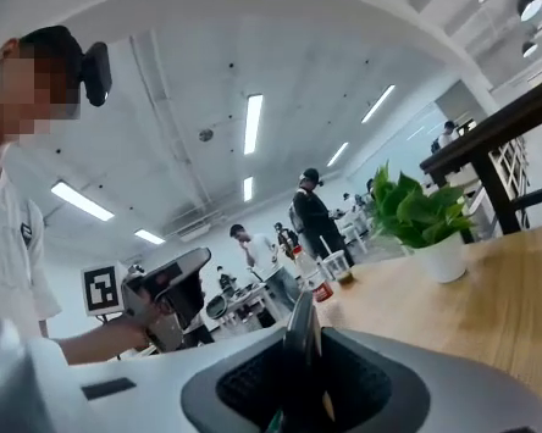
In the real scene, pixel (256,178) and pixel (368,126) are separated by 394 cm, point to point.
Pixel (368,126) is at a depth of 507 cm.
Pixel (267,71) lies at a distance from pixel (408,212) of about 347 cm.
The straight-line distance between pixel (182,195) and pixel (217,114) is 226 cm.
